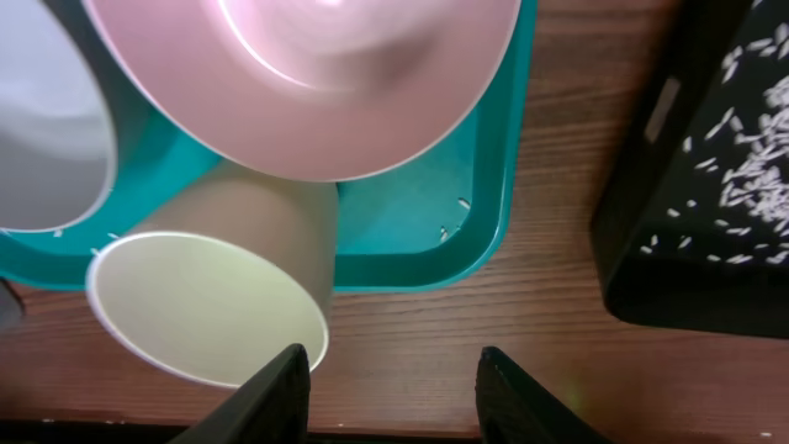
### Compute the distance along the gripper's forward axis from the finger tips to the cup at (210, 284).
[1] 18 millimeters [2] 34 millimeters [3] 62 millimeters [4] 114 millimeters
[3] 62 millimeters

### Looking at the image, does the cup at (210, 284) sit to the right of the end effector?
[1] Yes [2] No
[2] No

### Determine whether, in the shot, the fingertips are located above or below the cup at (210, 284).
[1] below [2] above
[1] below

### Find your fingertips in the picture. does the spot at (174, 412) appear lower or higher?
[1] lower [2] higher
[1] lower

